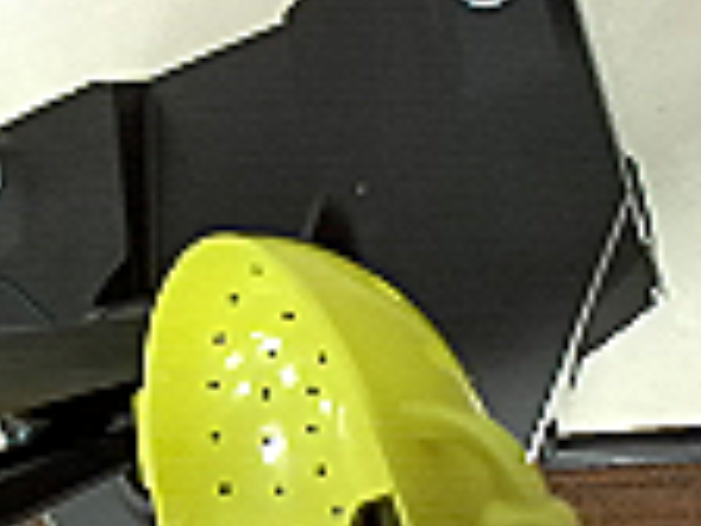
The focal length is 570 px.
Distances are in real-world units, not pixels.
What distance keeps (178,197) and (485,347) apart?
337mm

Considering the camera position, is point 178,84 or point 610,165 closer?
point 610,165

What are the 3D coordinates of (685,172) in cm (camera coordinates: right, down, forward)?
(37.8, -10.3, 62.8)

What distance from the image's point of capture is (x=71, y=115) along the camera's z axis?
0.587 metres

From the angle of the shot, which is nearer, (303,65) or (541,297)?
(541,297)

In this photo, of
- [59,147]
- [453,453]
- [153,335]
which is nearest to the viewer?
[453,453]

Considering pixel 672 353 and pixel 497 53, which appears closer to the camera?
pixel 497 53

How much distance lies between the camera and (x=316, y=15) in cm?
48.4

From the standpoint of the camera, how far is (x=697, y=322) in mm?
621

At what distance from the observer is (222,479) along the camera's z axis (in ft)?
0.670

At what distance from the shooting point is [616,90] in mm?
650

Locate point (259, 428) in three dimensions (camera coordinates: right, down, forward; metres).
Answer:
(-0.033, 0.060, 0.205)

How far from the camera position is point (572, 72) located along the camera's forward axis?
402mm

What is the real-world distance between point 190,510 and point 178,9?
83.1 cm

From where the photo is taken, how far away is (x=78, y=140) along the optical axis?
57.9cm

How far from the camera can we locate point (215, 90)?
1.876ft

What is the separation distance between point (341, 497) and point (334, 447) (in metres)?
0.017

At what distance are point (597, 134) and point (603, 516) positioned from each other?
0.497m

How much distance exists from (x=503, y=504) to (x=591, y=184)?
31.8 centimetres

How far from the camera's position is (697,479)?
2.031ft

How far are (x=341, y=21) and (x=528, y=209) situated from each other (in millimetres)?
224

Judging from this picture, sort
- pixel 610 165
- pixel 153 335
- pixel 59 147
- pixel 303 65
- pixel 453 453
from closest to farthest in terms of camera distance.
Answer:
1. pixel 453 453
2. pixel 153 335
3. pixel 610 165
4. pixel 303 65
5. pixel 59 147

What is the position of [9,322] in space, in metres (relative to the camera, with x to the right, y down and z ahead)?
(-0.343, 0.060, 0.580)
